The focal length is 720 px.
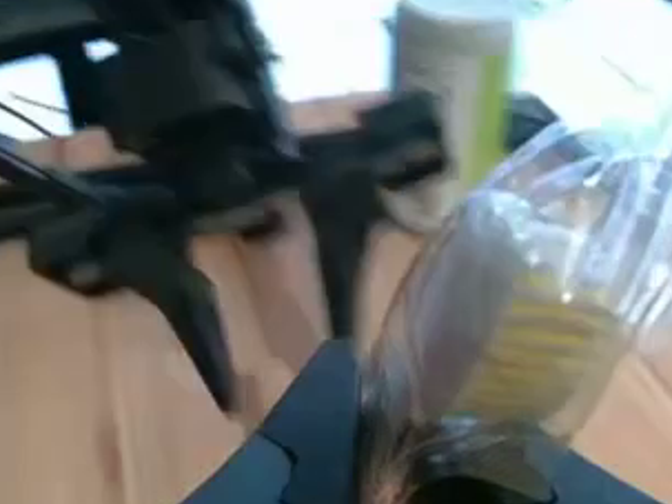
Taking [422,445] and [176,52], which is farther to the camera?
[176,52]

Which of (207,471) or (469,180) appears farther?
(469,180)

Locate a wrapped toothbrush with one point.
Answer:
(564, 296)

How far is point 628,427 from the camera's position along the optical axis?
0.517 meters

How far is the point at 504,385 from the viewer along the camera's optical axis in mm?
74

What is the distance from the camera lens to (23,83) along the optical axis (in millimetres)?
932

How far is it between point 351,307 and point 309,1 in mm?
2729

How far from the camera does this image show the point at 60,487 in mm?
475

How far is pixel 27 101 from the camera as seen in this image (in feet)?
3.017

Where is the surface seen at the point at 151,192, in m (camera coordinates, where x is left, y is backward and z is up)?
(0.078, -0.302, 0.026)

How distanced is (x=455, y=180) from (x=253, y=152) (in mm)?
373

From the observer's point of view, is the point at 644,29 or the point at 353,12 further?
the point at 644,29

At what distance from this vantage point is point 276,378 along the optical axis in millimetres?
548

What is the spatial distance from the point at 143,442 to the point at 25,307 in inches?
7.29

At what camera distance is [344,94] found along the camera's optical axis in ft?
2.803

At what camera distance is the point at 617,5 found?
3.275m

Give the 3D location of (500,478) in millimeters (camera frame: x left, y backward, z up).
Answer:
(-15, -65, -20)

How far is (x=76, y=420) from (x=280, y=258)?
228 millimetres
